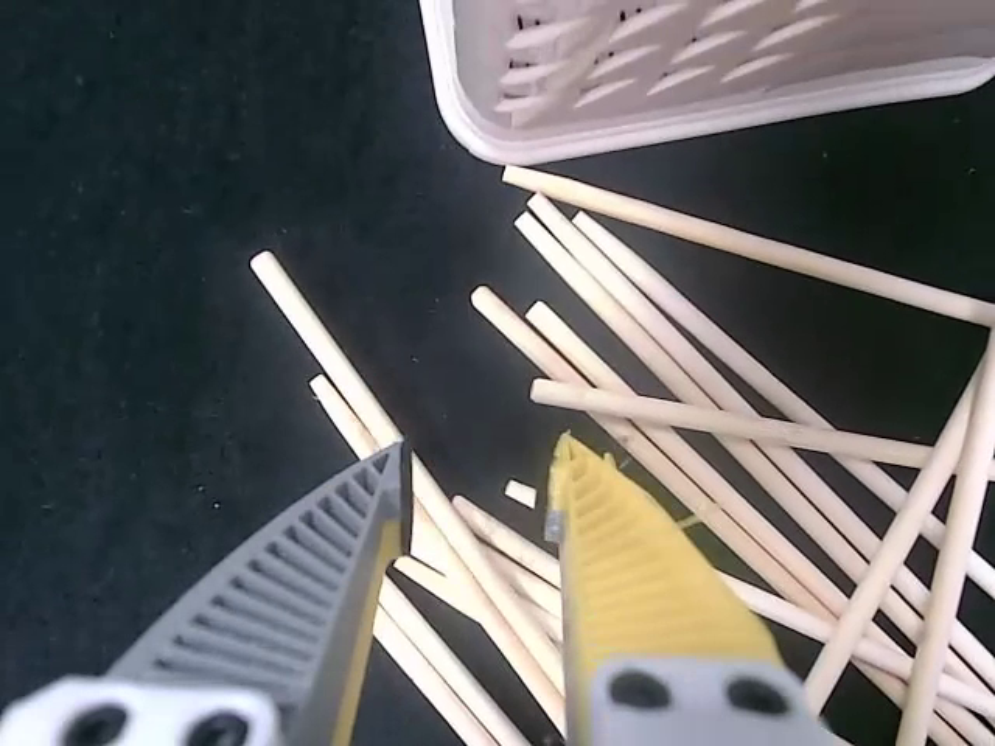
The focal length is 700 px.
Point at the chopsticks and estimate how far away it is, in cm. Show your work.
Pixel: (700, 421)
Edges: (532, 390), (927, 460)
Size in the image = √((927 − 532)² + (460 − 390)²) = 401 px
Actual size ≈ 9.8 cm
Depth = focal length × actual size ÷ size in the image = 700 × 9.8 ÷ 401 = 17.1 cm
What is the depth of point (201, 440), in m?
0.177
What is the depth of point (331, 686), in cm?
8.6
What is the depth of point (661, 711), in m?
0.075
